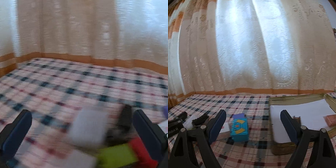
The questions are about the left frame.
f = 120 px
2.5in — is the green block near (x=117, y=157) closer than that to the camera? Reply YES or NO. NO
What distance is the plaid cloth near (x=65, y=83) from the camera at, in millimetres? Looks like 336mm.
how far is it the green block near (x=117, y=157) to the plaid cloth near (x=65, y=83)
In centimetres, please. I get 24.6cm.
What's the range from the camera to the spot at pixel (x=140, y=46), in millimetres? The spot at pixel (x=140, y=46) sits about 383mm away.
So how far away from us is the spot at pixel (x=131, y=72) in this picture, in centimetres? Close to 39.6cm.
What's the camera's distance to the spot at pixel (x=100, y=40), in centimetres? Roughly 39.8cm from the viewpoint.
